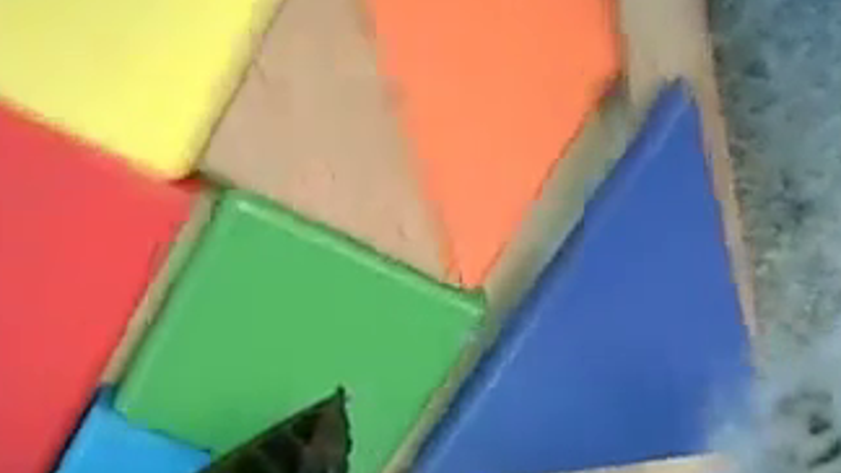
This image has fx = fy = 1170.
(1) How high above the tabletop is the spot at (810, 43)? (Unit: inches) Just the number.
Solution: 0.0
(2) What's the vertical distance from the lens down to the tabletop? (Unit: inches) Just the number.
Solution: 5.2
